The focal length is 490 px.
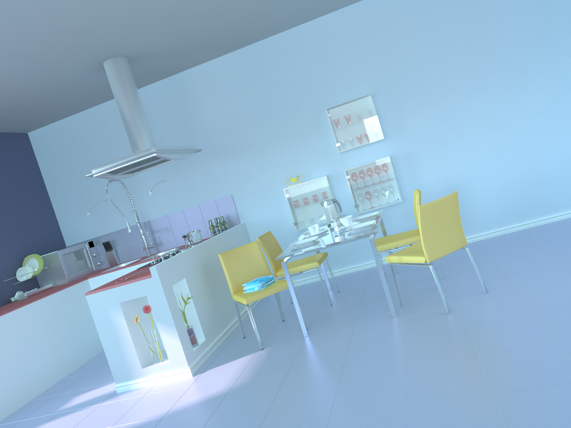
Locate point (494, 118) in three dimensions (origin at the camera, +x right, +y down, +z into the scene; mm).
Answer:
(1920, -879, 4546)

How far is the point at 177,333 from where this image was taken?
3.37m

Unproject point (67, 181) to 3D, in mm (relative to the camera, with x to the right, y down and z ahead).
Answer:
(-2494, -374, 5663)

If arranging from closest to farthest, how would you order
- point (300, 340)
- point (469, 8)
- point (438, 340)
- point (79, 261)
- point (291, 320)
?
point (438, 340), point (300, 340), point (291, 320), point (469, 8), point (79, 261)

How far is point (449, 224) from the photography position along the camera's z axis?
3.16 m

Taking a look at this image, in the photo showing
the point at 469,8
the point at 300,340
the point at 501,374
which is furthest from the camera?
the point at 469,8

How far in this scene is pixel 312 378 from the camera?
2.74m

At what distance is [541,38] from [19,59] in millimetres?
4288

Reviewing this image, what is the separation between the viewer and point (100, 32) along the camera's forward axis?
3.55 meters

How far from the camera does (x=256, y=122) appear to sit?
16.6ft

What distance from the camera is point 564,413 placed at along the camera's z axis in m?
1.76

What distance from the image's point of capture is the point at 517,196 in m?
4.59

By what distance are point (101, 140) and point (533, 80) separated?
14.5ft

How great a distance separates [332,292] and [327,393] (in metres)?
1.99

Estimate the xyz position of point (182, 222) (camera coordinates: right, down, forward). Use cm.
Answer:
(-112, 9, 539)

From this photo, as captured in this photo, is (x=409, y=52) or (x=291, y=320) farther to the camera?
(x=409, y=52)

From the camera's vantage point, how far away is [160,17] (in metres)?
3.62

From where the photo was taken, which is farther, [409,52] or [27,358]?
[409,52]

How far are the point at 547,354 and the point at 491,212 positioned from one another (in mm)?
2660

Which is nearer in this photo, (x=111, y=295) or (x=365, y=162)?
(x=111, y=295)

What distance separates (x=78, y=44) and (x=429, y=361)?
322 cm

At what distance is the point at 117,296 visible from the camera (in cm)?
344

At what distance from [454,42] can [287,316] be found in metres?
2.90
